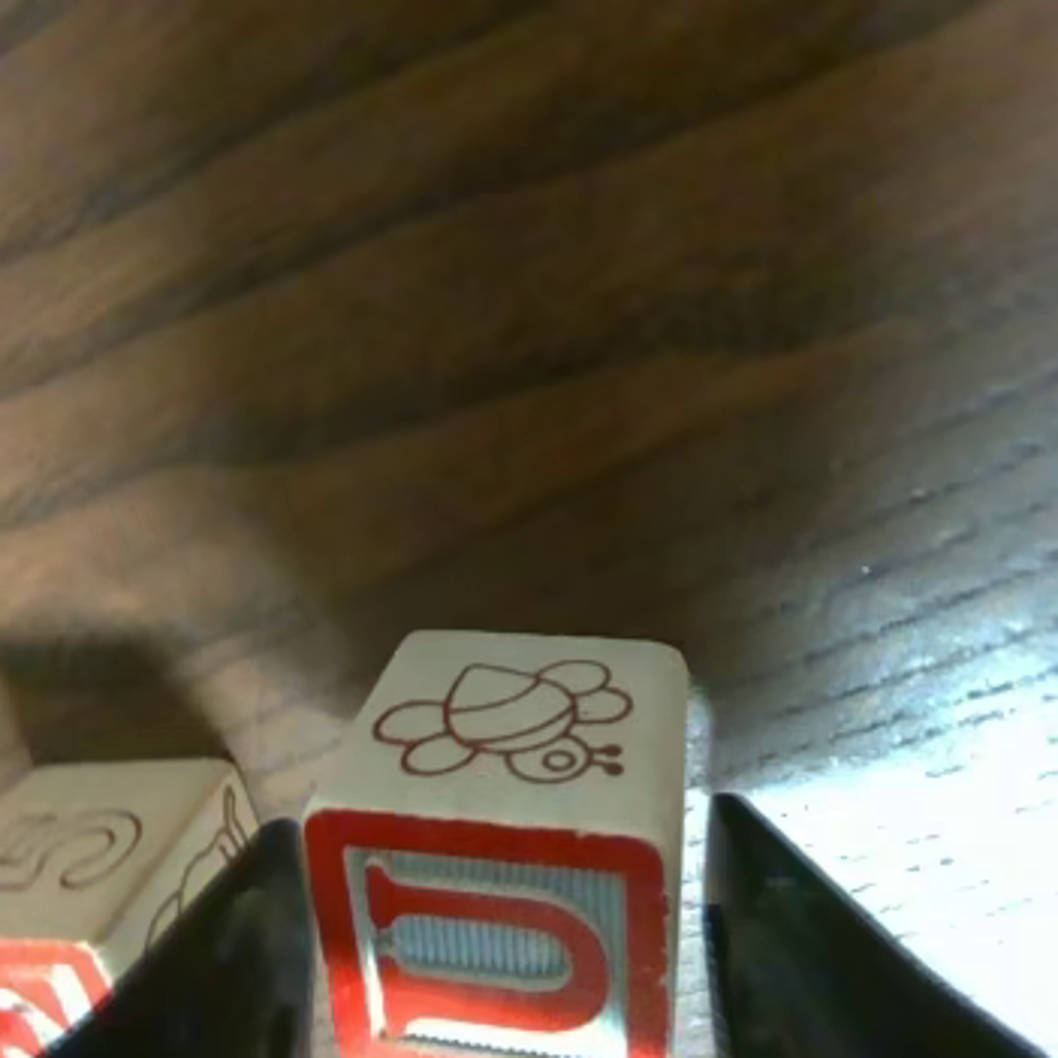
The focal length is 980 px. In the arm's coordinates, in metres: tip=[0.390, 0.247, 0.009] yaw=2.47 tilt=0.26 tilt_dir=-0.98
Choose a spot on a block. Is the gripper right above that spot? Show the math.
Block: pixel (495, 815)
Spot straight below the gripper: (479, 896)
Gap right in the image ≈ 0.004 m
Gap up in the image ≈ 0.019 m
Image right, in the arm's axes = (cos(yaw), sin(yaw)) = (cos(2.47), sin(2.47)) = (-0.783, 0.622)
Image up, in the arm's axes = (-sin(yaw), cos(yaw)) = (-0.622, -0.783)
Move = gap right × image right + gap up × image up = 0.004 × (-0.783, 0.622) + 0.019 × (-0.622, -0.783) = (-0.015, -0.012) m
Goal = tip + move = (0.390, 0.247) + (-0.015, -0.012) = (0.375, 0.235) m
Distance to move = √((-0.015)² + (-0.012)²) = 0.019 m
Lined up (within 0.02 m)? 0.019 < 0.02, so yes
